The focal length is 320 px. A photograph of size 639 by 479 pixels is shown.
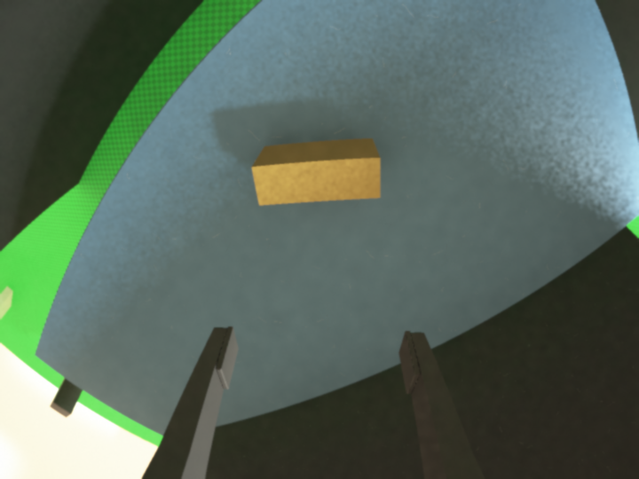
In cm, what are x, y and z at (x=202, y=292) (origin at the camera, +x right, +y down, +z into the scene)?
(-18.0, 8.2, 46.9)

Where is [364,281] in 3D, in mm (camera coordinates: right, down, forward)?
(63, 59, 442)

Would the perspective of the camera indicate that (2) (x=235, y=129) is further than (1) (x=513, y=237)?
No

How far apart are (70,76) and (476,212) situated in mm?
893

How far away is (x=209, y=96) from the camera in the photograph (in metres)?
0.30

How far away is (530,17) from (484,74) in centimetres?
9.3

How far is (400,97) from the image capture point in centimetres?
30.0

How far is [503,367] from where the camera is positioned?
50.9 centimetres

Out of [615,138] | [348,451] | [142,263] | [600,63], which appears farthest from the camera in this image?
[348,451]

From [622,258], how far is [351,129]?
59.6 cm

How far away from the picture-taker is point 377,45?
0.27 m

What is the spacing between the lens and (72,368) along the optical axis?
0.70 m

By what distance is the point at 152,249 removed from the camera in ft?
1.40

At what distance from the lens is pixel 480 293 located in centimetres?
45.0

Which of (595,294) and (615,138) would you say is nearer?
(615,138)

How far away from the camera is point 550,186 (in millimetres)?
343

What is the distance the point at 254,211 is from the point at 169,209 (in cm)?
11.6

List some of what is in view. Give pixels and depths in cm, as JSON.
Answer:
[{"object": "block", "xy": [318, 171], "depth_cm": 28.7}]
